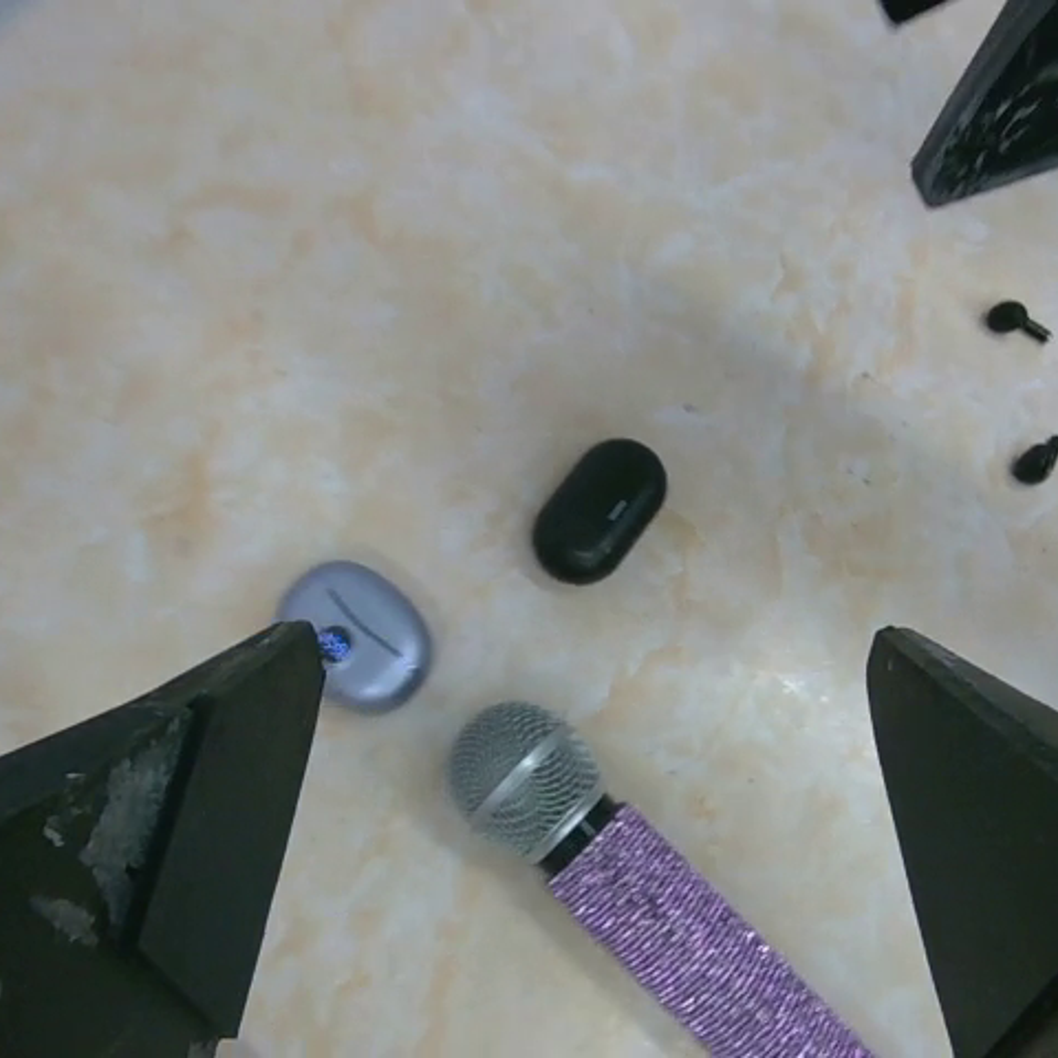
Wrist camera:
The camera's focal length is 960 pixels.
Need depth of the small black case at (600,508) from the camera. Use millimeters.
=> I'd say 380 millimeters.
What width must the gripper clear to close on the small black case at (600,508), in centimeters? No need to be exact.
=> It's about 4 centimeters across.
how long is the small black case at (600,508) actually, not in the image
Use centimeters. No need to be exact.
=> Estimated 7 centimeters.
